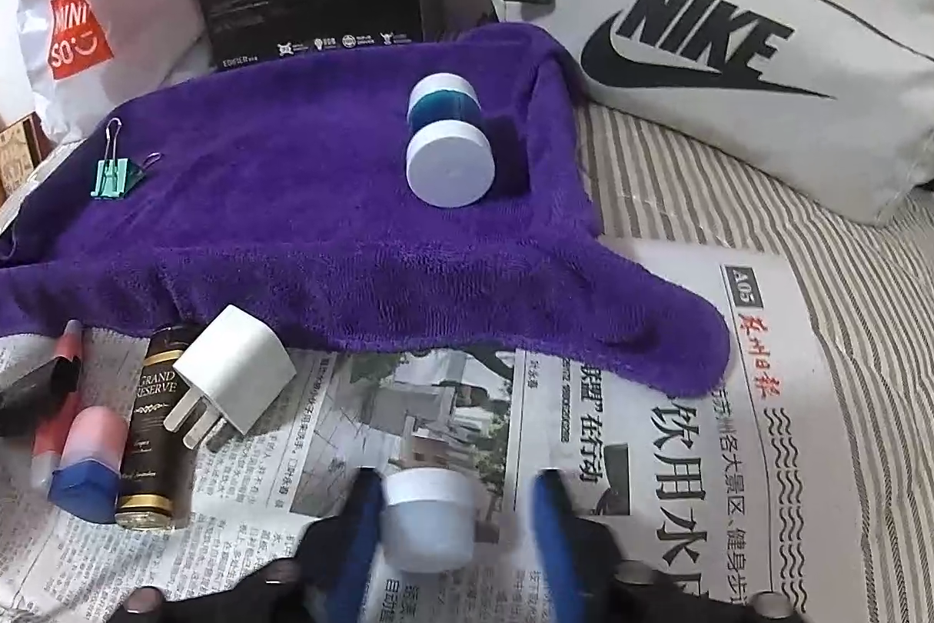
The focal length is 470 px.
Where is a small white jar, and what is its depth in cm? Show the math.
Location: (430, 520)
Endpoints: (383, 519), (476, 521)
Apparent size = √((476 - 383)² + (521 - 519)²) = 93 px
Actual size ≈ 2.2 cm
Depth = focal length × actual size / apparent size = 470 × 2.2 / 93 = 11.1 cm
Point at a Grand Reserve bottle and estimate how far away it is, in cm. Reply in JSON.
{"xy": [154, 424], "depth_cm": 13.3}
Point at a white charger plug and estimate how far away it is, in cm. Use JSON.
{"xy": [234, 370], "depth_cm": 12.8}
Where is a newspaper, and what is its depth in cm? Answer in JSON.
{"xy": [680, 454], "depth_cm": 12.8}
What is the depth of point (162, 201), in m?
0.222
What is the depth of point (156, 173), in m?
0.246
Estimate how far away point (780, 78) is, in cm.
16.9
